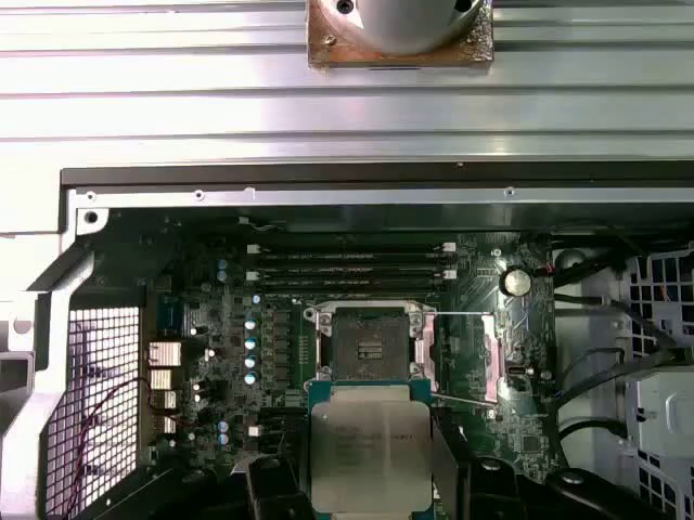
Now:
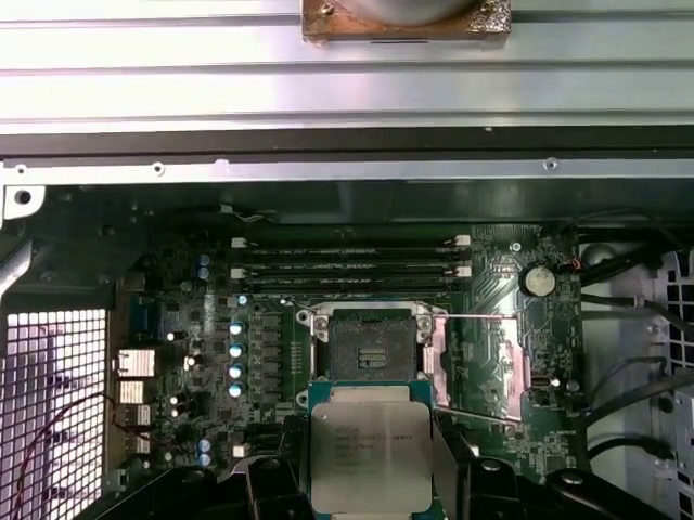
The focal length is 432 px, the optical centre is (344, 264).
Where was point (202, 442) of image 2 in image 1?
[220, 424]
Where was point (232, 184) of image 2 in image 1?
[257, 207]
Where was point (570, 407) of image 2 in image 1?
[544, 393]
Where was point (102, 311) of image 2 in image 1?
[136, 309]
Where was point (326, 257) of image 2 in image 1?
[330, 261]
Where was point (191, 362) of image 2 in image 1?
[211, 353]
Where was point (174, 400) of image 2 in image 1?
[196, 387]
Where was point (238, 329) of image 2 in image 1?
[252, 325]
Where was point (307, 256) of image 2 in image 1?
[313, 260]
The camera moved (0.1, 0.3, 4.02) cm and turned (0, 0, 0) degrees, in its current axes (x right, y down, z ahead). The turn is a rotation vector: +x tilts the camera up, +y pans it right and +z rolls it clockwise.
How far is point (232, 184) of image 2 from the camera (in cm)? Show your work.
Same point in image 1: (257, 207)
Lens distortion: small
Corrected for the turn = (257, 207) rotated by (0, 0, 0) degrees = (257, 207)
Parallax in x = 257 − 232 = 25 px
Pixels from centre = 257 − 344 = -87 px
Depth = (focal length × move right − pixels from centre × move ahead) ÷ parallax = (432 × 0.1 − (-87) × 4.02) ÷ 25 = (43.2 − (-349.74)) ÷ 25 = 392.94 ÷ 25 = 15.7 cm
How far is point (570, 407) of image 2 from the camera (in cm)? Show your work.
Same point in image 1: (544, 393)
Lens distortion: small
Corrected for the turn = (544, 393) rotated by (0, 0, 0) degrees = (544, 393)
Parallax in x = 544 − 570 = -26 px
Pixels from centre = 544 − 344 = 200 px
Depth = (focal length × move right − pixels from centre × move ahead) ÷ parallax = (432 × 0.1 − 200 × 4.02) ÷ (-26) = (43.2 − 804) ÷ (-26) = -760.8 ÷ (-26) = 29.3 cm
